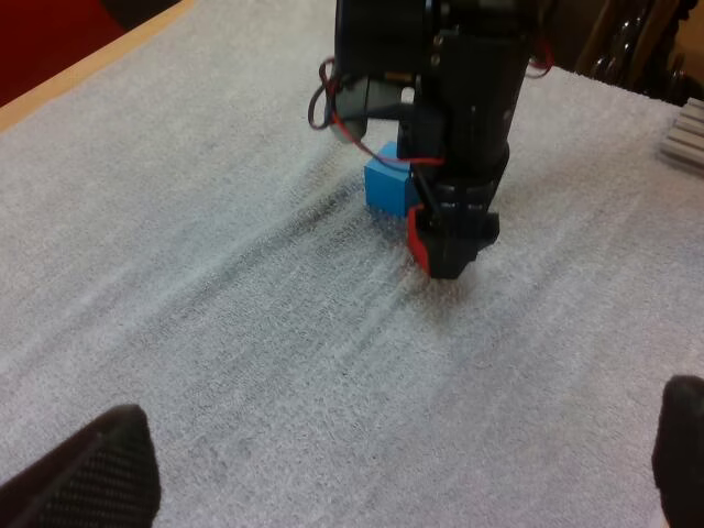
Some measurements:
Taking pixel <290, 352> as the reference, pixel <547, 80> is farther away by 8 inches.
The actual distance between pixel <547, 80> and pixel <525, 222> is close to 8 inches.
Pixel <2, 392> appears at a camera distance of 18 inches.
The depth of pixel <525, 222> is 21 inches.
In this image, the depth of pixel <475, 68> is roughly 14 inches.
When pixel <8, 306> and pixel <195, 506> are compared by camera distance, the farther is pixel <8, 306>.
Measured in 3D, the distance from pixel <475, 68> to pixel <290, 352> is 9 inches.
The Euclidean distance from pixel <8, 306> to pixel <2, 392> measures 3 inches.
